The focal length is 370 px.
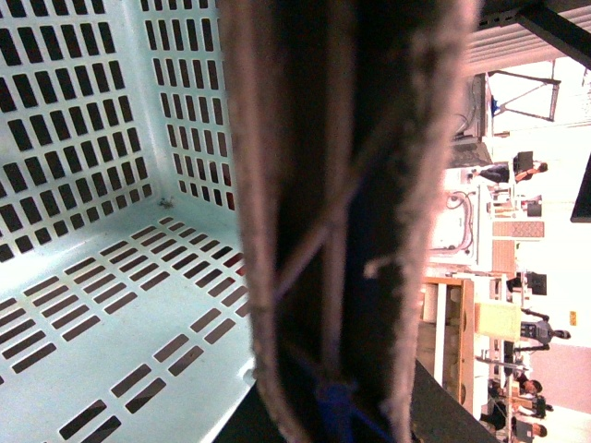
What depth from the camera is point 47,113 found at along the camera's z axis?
0.838ft

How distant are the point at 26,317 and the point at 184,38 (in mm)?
225

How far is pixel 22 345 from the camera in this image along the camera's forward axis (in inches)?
9.24

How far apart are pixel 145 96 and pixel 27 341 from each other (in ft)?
0.66

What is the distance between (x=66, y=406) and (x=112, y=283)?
3.77 inches

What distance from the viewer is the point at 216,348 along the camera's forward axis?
0.23 m

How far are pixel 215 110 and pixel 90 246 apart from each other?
15.7cm

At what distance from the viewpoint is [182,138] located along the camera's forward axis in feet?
1.02

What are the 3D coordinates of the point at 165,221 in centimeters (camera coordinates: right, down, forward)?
(-11.9, -0.4, 33.8)

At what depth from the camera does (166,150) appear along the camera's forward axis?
32.7 cm

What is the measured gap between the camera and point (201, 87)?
10.68 inches

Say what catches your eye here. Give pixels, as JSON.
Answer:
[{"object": "brown ribbed handle", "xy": [341, 232]}]

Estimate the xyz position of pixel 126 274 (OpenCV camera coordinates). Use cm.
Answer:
(-13.1, 3.8, 28.6)

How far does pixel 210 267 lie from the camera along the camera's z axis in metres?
0.29

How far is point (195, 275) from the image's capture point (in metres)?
0.28

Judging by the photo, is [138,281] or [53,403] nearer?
[53,403]

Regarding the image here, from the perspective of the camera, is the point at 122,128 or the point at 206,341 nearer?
the point at 206,341
